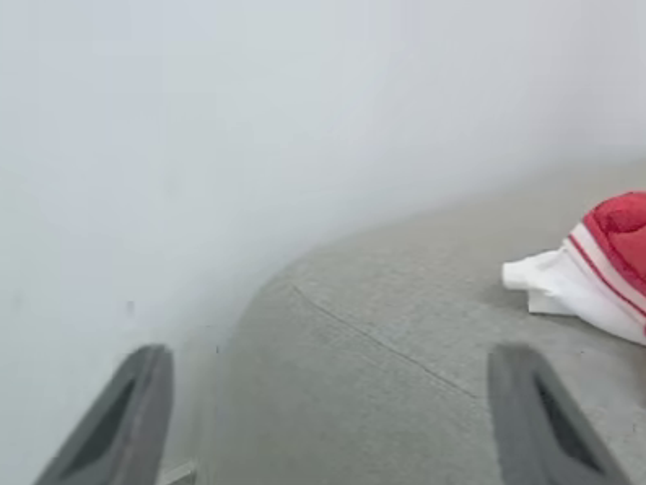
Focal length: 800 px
Question: What's the straight distance from the spot at [269, 264] over to the spot at [344, 26] in millimeters? Leave out the unit.
Answer: 196

Question: Say the depth of the spot at [269, 264]. Answer in millimeters. Leave out the unit.
Answer: 676

Question: Tell me how far into the scene the spot at [69, 336] sits, measured from the camera. Answer in millimeters. Leave out the unit.
Answer: 543

Question: camera to the spot at [194, 4] distance pls
Answer in millimeters. Leave out the unit.
Answer: 531

Question: The spot at [82, 69] vs the spot at [257, 38]: is the first one nearer the camera?
Answer: yes

Question: How much is the distance from the spot at [342, 248] to the spot at [194, 4] in millimeters? Leave out the unit.
Answer: 183

Question: What's nearer the camera in this picture, the spot at [344, 26] or the spot at [342, 248]?
Answer: spot at [342, 248]

Question: What is the true 3D distance from the spot at [82, 69] to the spot at [257, 38] in millimeters? Leave out the unit.
Answer: 143

